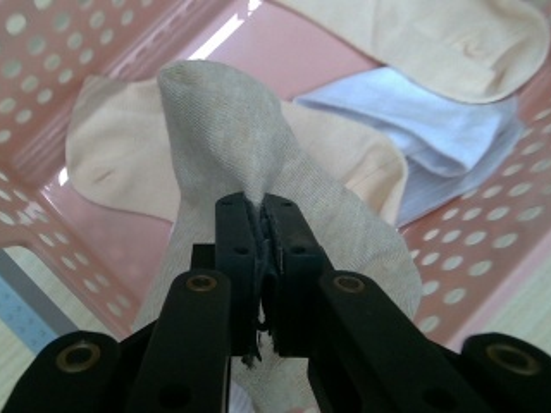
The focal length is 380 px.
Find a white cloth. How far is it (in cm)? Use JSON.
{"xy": [453, 136], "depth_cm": 18.3}
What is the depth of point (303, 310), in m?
0.080
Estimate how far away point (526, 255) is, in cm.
13.3
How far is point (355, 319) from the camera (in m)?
0.063
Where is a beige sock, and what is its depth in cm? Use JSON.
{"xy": [467, 47], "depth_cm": 21.5}
